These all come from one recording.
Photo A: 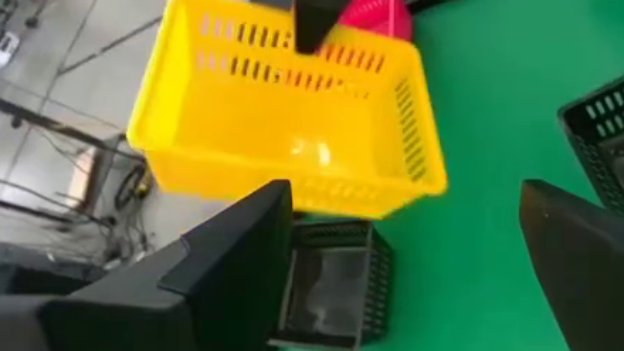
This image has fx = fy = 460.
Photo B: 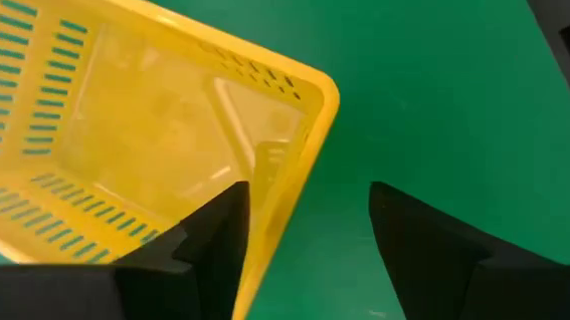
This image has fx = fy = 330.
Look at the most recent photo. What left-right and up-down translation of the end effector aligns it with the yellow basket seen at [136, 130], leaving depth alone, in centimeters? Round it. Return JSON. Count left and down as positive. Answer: {"left_cm": 9, "down_cm": 0}
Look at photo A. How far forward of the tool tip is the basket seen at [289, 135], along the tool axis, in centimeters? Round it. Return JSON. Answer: {"result_cm": 19}
